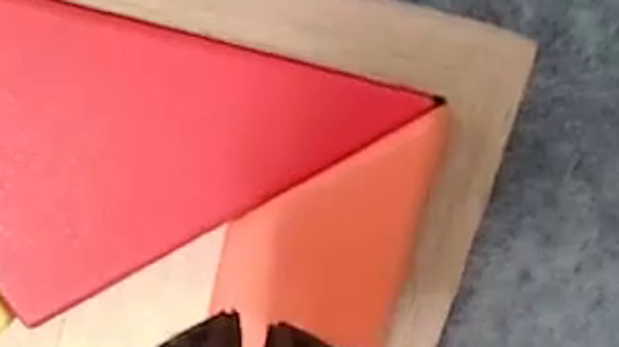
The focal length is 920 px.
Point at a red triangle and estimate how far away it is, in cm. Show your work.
Location: (80, 139)
Opposite edges: (2, 297), (77, 6)
Size in the image = √((77 − 2)² + (297 − 6)²) = 301 px
Actual size ≈ 4.5 cm
Distance = focal length × actual size / size in the image = 920 × 4.5 / 301 = 13.8 cm
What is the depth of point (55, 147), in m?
0.13
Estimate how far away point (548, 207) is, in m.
0.14
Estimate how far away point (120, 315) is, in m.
0.15
